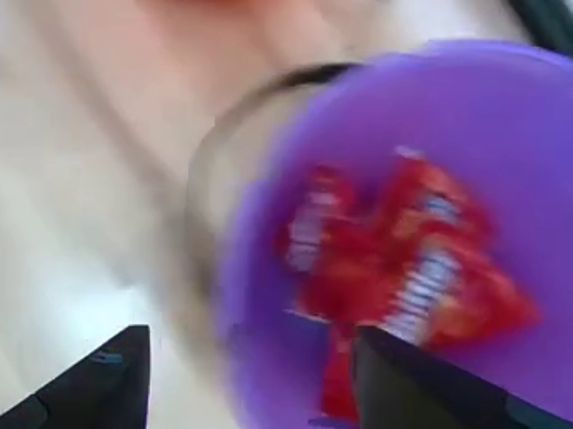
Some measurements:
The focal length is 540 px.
Operator: What's the approach distance from the fingertips to the purple bucket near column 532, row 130?
Robot: 12.6 cm
Operator: Relative to the gripper, is the purple bucket on the left?
Robot: nope
